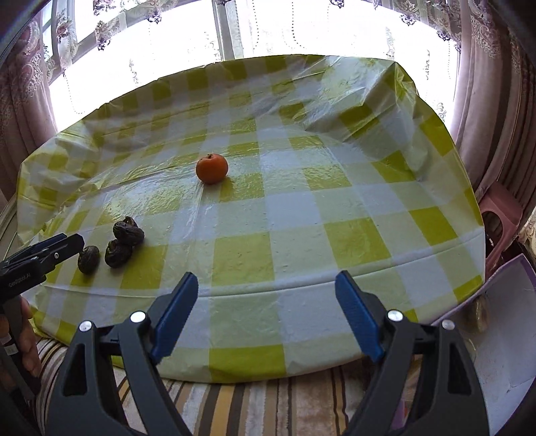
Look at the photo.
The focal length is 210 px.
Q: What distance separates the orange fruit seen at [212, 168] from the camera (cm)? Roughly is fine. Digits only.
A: 27
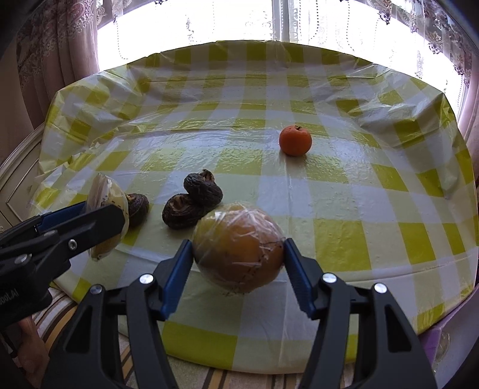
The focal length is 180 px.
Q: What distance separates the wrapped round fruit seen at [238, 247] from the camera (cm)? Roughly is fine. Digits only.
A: 10
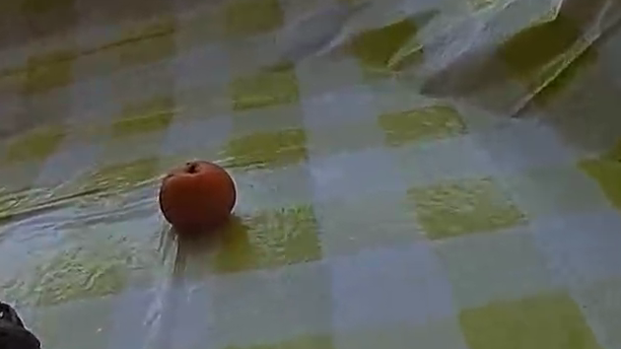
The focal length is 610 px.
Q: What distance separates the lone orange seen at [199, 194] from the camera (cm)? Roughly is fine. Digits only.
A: 35
